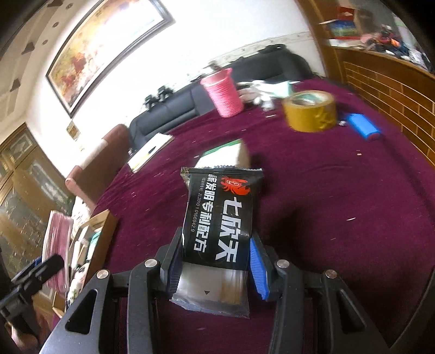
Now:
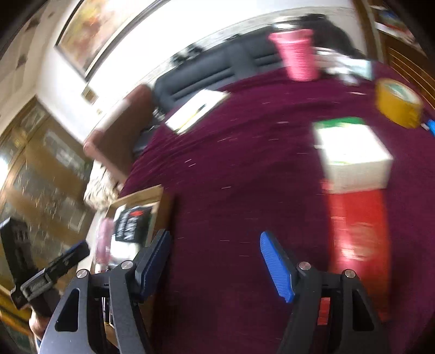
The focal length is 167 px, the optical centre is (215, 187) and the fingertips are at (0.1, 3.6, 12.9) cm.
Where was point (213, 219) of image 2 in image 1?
[134, 231]
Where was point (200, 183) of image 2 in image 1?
[134, 209]
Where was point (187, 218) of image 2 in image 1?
[122, 233]
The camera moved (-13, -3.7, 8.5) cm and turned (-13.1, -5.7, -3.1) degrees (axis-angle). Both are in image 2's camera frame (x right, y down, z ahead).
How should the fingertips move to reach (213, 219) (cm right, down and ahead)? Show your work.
Match in image 1: (134, 231)
Lens distortion: too large to triangulate
Depth ~ 24.2 cm
Right of the camera = (x - centre x) * depth / focal length = (213 - 215) * 24.2 / 167 = -0.3 cm
Down from the camera = (y - centre y) * depth / focal length = (219 - 187) * 24.2 / 167 = 4.6 cm
Offset = (right, down, depth) - fingertips = (-0.3, 4.6, 24.2) - (0.1, 3.6, 12.9) = (-0.4, 1.0, 11.3) cm
Is that point where the fingertips would close? no
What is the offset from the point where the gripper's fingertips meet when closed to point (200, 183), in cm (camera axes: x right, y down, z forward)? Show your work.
Match in image 1: (134, 209)
Lens distortion: too large to triangulate
Depth ~ 29.8 cm
Right of the camera = (x - centre x) * depth / focal length = (200 - 215) * 29.8 / 167 = -2.7 cm
Down from the camera = (y - centre y) * depth / focal length = (183 - 187) * 29.8 / 167 = -0.7 cm
Offset = (right, down, depth) - fingertips = (-2.7, -0.7, 29.8) - (0.1, 3.6, 12.9) = (-2.8, -4.3, 16.9) cm
Is that point where the fingertips would close? no
